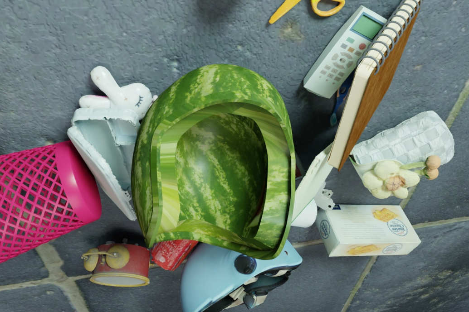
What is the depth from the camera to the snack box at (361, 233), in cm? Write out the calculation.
Opposite edges: (319, 232), (414, 229)
Actual span across the line of sight ~ 21.2 cm
Apparent span = sqrt((414 - 319)**2 + (232 - 229)**2) = 95 px
Focal length ~ 420 px
Depth = focal length * actual span / apparent span = 420 * 21.2 / 95 = 93.7 cm
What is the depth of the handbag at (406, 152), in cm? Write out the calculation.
Opposite edges: (362, 180), (452, 134)
Actual span across the line of sight ~ 18.0 cm
Apparent span = sqrt((452 - 362)**2 + (180 - 134)**2) = 101 px
Depth = focal length * actual span / apparent span = 420 * 18.0 / 101 = 74.9 cm
